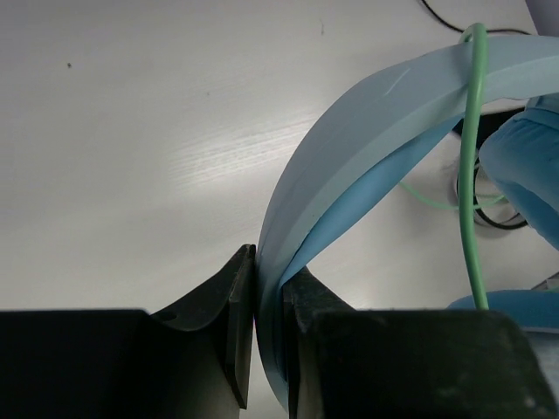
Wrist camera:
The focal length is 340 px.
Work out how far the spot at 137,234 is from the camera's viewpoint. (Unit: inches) 16.0 inches
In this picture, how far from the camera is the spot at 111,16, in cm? 42.5 centimetres
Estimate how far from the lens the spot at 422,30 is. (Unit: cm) 56.8 centimetres
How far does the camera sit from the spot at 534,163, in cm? 12.4 centimetres
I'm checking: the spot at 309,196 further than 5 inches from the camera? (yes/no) no
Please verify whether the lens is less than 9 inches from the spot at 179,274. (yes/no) no
